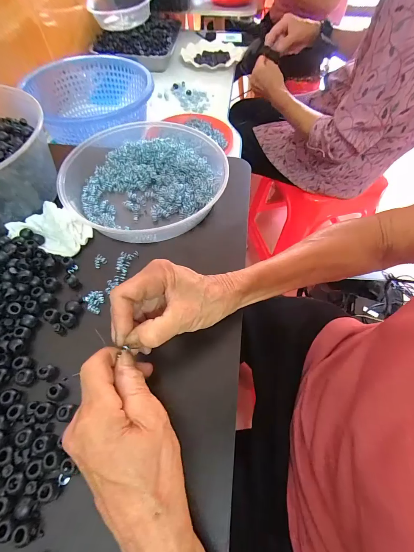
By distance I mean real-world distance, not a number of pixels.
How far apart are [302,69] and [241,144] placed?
0.915m

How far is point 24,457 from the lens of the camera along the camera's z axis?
226 mm

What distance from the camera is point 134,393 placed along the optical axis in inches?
7.54

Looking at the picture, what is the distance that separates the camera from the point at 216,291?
0.810 ft

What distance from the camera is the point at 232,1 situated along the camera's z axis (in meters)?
0.947

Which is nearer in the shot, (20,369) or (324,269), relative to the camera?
(20,369)

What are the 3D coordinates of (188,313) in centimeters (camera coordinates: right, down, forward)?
(-1.6, 3.2, 22.7)

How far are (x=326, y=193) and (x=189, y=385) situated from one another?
683 millimetres

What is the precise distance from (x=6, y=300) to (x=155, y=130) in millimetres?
330

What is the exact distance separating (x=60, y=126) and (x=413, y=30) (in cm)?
63.1

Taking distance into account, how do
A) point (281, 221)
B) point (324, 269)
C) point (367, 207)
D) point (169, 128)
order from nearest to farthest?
point (324, 269) → point (169, 128) → point (367, 207) → point (281, 221)

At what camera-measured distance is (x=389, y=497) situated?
19.9 cm

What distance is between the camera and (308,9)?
3.821ft

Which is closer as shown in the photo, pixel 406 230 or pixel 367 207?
pixel 406 230

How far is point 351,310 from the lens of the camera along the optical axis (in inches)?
27.59

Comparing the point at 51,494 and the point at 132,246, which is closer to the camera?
the point at 51,494

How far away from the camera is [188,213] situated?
0.377 metres

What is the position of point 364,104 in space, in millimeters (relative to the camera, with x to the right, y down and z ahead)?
(307, -333, 521)

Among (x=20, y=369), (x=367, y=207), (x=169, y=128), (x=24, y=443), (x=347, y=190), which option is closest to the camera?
(x=24, y=443)

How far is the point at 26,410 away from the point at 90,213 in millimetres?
248

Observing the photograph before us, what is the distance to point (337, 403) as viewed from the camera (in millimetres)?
311

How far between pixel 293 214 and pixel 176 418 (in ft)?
2.493

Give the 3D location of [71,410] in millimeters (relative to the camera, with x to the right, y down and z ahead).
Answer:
(-123, 122, 243)
